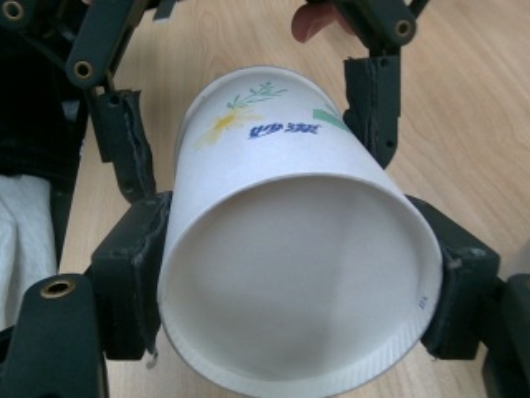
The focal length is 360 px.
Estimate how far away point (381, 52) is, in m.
0.120
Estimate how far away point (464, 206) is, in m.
0.204
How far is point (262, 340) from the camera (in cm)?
7.5
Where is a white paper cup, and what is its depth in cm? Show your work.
Position in the image: (300, 282)
Endpoints: (171, 218), (439, 256)
Apparent span = √((439 − 171)² + (256 − 218)²) = 271 px
Actual span ≈ 5.2 cm
Distance from the camera = focal length × actual span ÷ apparent span = 360 × 5.2 ÷ 271 = 6.9 cm
